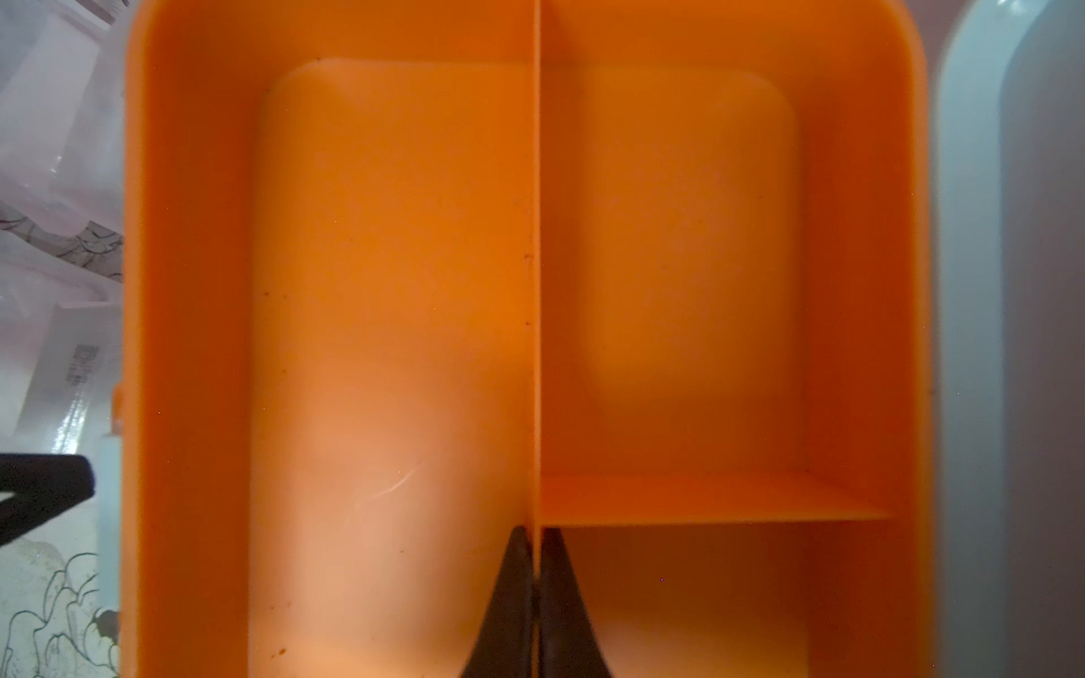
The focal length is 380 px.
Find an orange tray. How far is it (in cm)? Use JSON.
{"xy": [634, 185], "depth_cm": 9.9}
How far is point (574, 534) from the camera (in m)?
0.104
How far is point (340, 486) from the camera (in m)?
0.101
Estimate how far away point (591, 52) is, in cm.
9.5
